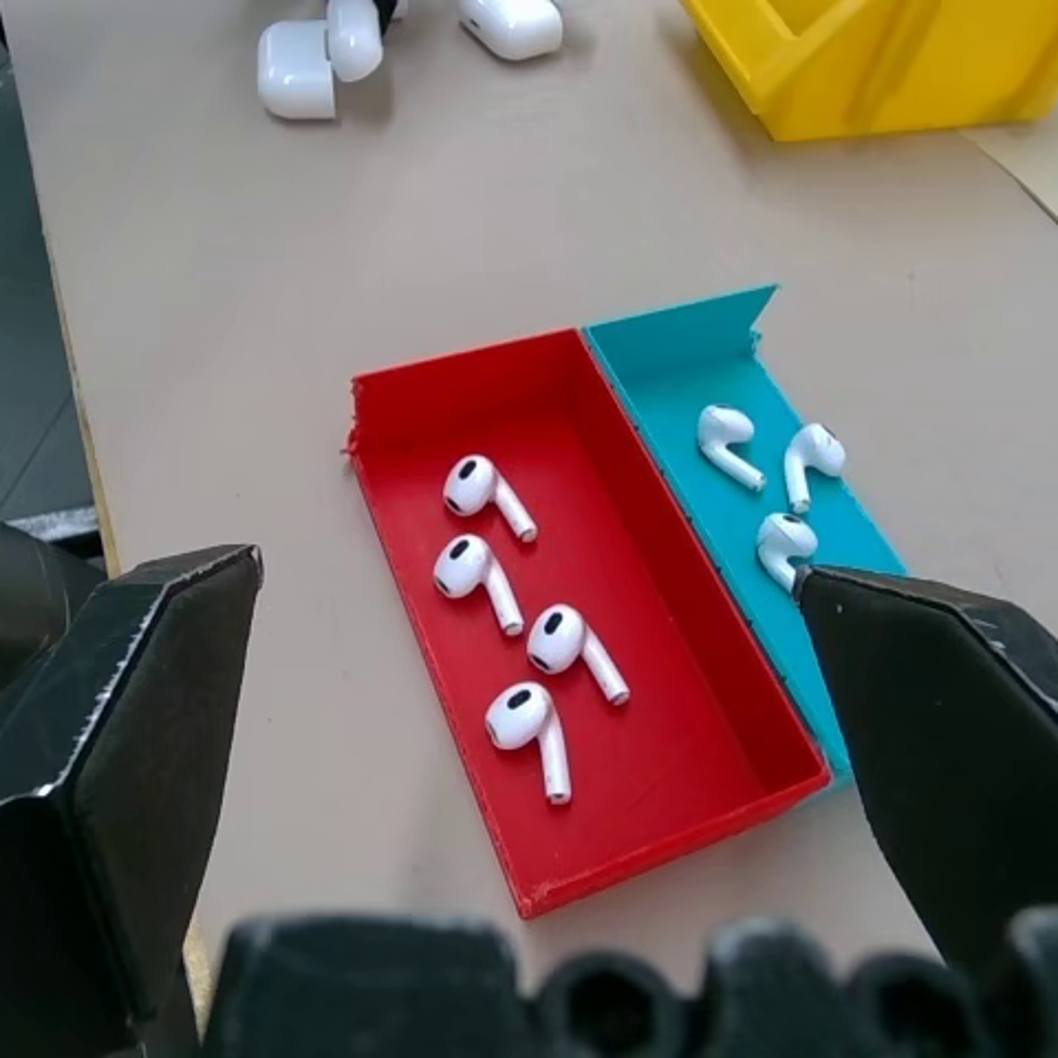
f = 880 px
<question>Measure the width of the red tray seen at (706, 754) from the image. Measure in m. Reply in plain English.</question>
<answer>The red tray seen at (706, 754) is approximately 0.078m in width.</answer>
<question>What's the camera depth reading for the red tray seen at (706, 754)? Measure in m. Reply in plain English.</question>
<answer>The estimated depth of the red tray seen at (706, 754) from the camera is 0.223m.</answer>
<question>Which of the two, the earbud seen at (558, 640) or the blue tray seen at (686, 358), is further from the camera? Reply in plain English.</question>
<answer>Depth comparison of the earbud seen at (558, 640) and the blue tray seen at (686, 358): the farther is the blue tray.</answer>
